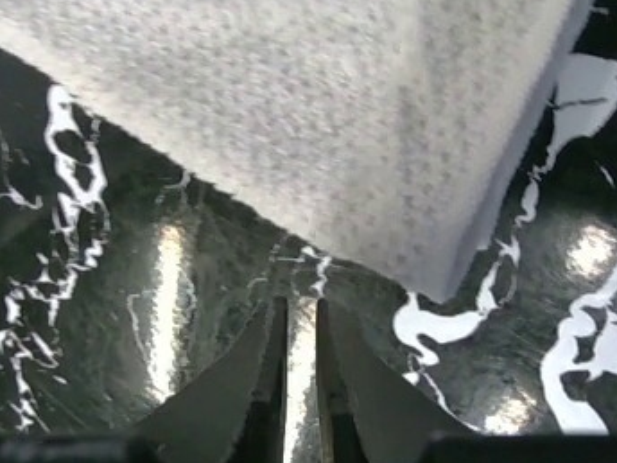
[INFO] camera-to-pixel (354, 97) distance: 15 centimetres
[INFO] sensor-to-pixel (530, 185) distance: 16 centimetres
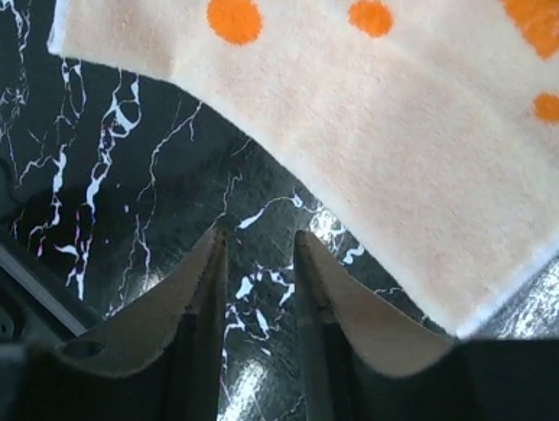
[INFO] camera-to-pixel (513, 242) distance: 22 centimetres
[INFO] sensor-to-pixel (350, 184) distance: 25 centimetres
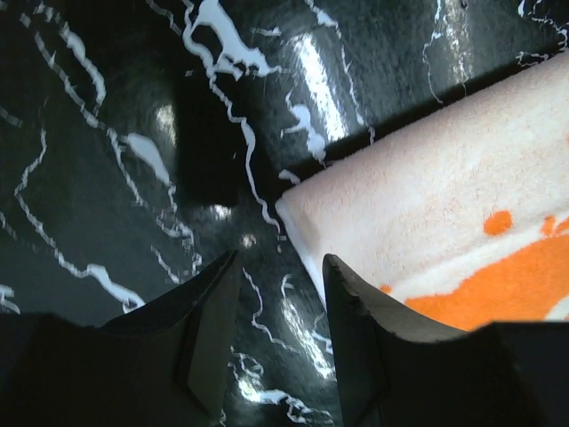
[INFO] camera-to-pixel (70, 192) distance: 15 centimetres
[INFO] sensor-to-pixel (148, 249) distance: 17 centimetres
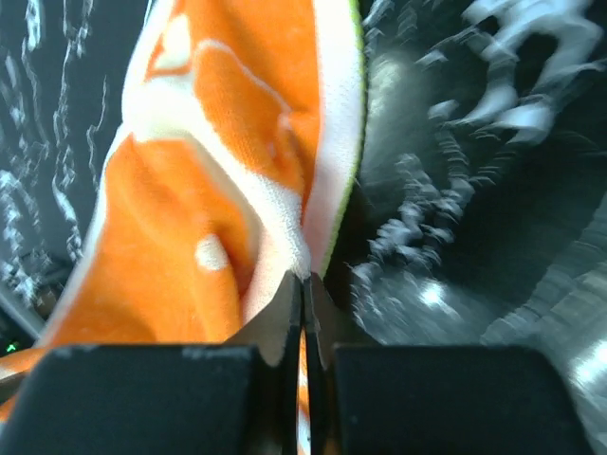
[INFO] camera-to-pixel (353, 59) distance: 13 centimetres
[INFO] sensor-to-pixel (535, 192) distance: 12 centimetres
